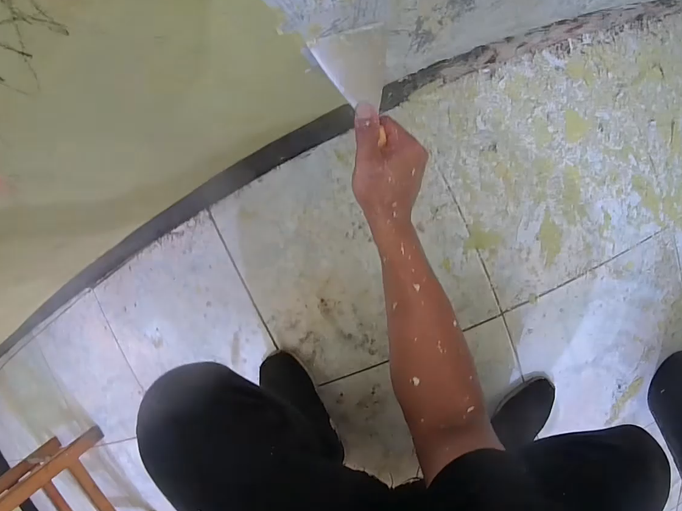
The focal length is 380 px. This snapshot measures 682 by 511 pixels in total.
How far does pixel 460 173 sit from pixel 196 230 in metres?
0.483

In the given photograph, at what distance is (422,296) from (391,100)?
0.332 metres

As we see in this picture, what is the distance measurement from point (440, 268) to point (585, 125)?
14.33 inches

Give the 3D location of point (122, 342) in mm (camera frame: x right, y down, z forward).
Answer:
(-509, 200, 749)

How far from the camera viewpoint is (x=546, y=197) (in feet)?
1.774

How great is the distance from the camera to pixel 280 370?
25.17 inches

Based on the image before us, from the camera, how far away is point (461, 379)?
34.1cm

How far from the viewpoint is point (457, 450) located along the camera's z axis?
0.956 ft

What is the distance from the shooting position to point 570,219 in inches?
21.10

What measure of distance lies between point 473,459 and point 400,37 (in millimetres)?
628

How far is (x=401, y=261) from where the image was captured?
0.361 meters

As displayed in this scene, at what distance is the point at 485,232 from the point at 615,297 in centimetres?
28.2

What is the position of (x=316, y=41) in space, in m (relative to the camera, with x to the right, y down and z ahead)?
(-0.016, -0.187, 0.287)

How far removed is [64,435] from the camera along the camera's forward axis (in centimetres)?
89.3

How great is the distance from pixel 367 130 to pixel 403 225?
9.9 centimetres

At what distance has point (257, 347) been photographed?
0.672 metres

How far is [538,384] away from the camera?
1.851 feet

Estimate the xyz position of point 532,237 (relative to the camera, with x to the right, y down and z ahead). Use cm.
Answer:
(31.4, -3.4, 55.4)
